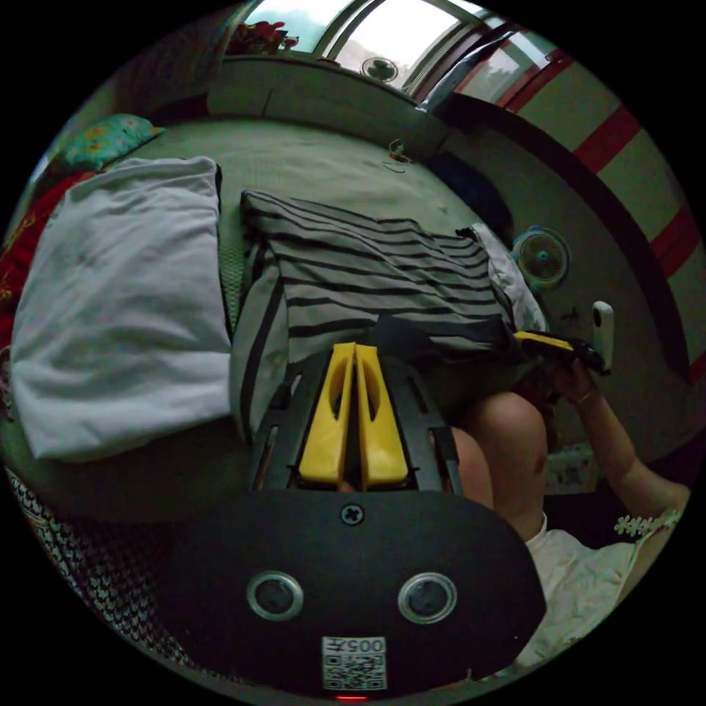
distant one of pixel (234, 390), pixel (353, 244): pixel (353, 244)
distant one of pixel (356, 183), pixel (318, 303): pixel (356, 183)
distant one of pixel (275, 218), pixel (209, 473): pixel (275, 218)
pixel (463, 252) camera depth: 0.45 m
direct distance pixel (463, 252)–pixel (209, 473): 0.65 m
